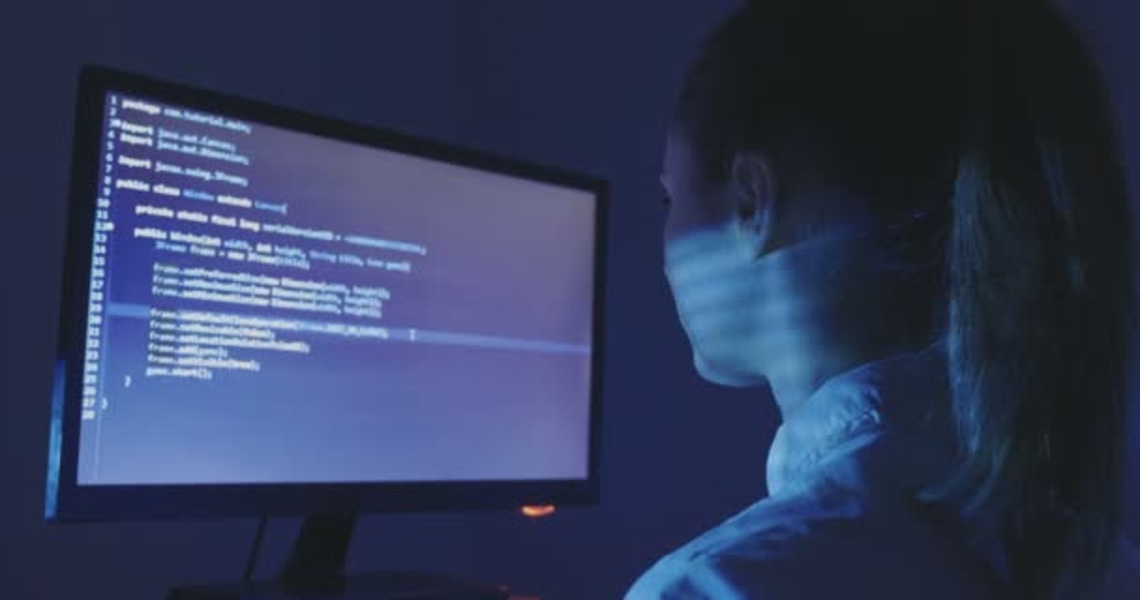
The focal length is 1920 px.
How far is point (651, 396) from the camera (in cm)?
201.2
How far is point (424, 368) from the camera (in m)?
1.70
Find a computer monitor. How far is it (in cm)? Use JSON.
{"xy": [315, 315], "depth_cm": 161.8}
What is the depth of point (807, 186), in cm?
109.0
